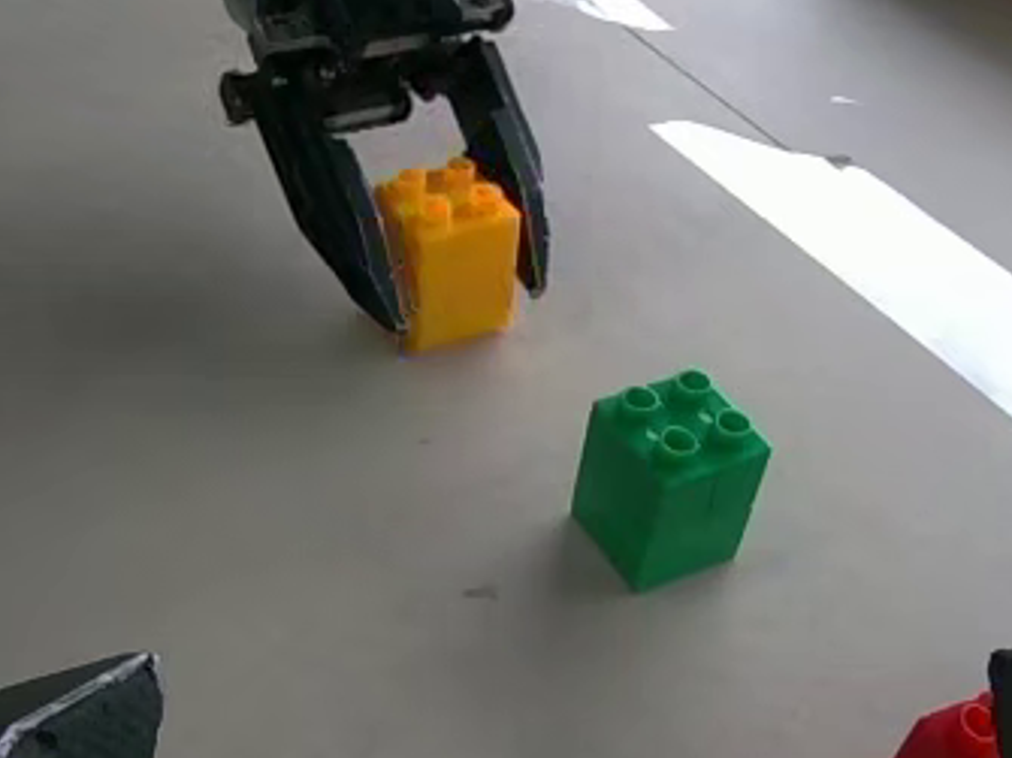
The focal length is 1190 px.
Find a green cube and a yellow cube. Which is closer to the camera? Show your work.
Green cube: pixel (672, 457), depth ~ 26.2 cm
Yellow cube: pixel (451, 224), depth ~ 31.6 cm
Compare the depths: 26.2 < 31.6
Answer: green cube
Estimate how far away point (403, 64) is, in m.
0.32
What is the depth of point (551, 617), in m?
0.28
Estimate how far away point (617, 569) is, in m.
0.29
